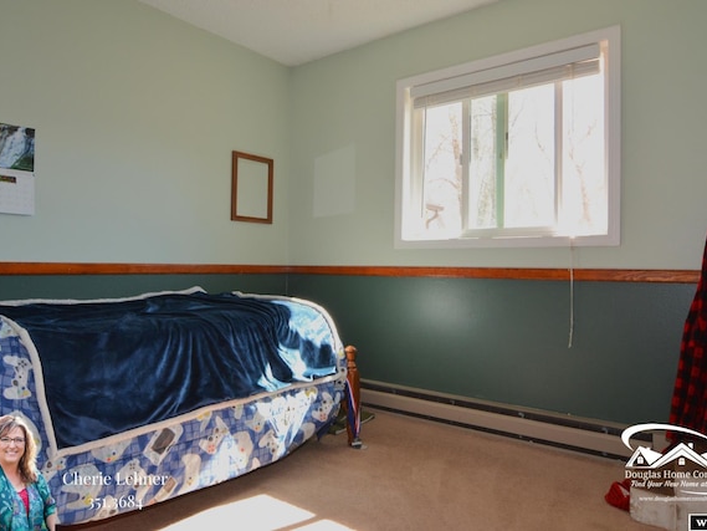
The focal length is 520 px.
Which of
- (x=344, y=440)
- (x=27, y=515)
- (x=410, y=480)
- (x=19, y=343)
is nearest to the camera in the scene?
(x=27, y=515)

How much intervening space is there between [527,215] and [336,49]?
1.82 metres

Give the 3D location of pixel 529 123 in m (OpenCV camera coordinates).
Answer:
(1.01, -0.81, 2.95)

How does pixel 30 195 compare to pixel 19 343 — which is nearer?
pixel 19 343

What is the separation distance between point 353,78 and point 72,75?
1729 mm

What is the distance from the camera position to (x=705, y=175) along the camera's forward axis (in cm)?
238

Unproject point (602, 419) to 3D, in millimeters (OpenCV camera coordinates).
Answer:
(1267, 785, 2627)

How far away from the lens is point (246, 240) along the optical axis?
376 centimetres

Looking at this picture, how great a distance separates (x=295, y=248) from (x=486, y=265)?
1576mm

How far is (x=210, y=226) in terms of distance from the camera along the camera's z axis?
3.54m

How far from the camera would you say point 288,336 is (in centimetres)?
246

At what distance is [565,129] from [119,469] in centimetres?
263

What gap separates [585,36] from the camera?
2.67m

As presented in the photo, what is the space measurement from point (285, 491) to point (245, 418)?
1.17 feet

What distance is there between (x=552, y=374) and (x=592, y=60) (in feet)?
5.45

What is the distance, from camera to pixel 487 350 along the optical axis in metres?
3.00

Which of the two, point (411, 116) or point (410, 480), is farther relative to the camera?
point (411, 116)

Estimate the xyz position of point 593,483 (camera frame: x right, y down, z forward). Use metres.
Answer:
(1.07, 0.97, 2.29)

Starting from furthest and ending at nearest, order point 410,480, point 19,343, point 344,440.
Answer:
point 344,440
point 410,480
point 19,343

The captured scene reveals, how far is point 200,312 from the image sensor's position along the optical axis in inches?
92.8

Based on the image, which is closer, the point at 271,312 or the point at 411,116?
the point at 271,312

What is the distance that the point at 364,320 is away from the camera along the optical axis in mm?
3564

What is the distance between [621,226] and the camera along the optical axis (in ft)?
8.47
